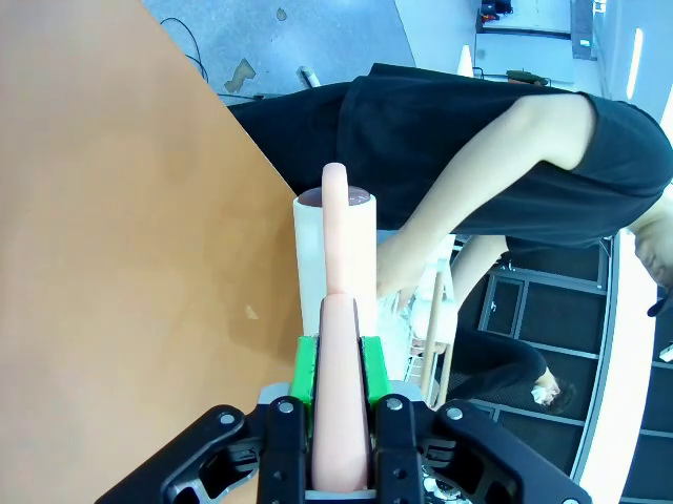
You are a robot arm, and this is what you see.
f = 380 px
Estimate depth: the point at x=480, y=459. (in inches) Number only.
3.4

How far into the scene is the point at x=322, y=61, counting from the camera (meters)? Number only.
1.963

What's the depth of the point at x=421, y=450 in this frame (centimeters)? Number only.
10.0

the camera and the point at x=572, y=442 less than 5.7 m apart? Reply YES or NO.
YES

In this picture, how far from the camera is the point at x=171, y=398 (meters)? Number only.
0.461

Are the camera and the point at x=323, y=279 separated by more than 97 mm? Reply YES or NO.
YES

